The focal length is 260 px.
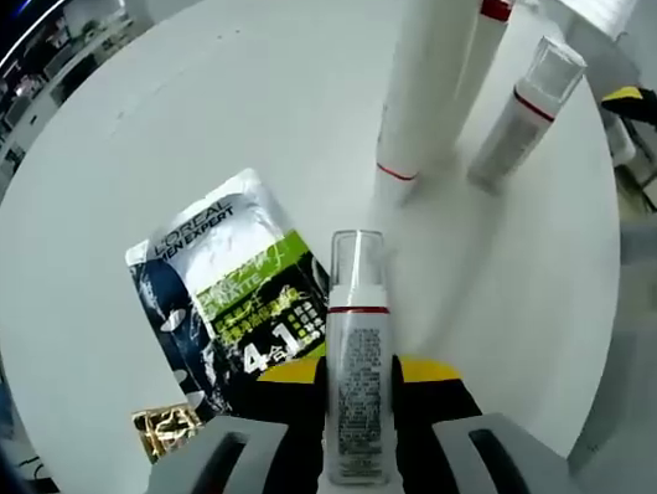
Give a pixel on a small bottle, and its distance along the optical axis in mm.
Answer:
[357,372], 97 mm

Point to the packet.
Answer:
[226, 293]

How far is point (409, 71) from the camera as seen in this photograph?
0.248 ft

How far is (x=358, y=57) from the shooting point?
0.794ft

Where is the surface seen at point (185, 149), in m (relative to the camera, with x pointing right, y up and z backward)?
(-0.128, 0.085, -0.196)

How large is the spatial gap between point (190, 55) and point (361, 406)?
0.47 meters

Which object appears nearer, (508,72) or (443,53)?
(443,53)

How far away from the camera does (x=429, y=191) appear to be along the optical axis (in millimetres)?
169

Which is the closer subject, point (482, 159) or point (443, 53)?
point (443, 53)

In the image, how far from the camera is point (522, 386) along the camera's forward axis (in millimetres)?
115

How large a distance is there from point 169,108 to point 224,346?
26.1cm

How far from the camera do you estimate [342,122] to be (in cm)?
19.7

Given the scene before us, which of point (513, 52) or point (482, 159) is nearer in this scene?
point (482, 159)

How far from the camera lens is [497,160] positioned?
13.8 centimetres

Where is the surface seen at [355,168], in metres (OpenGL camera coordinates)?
(0.018, 0.055, -0.178)

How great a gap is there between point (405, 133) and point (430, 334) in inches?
4.22

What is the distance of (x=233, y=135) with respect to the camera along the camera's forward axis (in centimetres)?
19.7

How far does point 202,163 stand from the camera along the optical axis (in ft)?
0.61

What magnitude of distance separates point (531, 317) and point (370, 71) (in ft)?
0.88
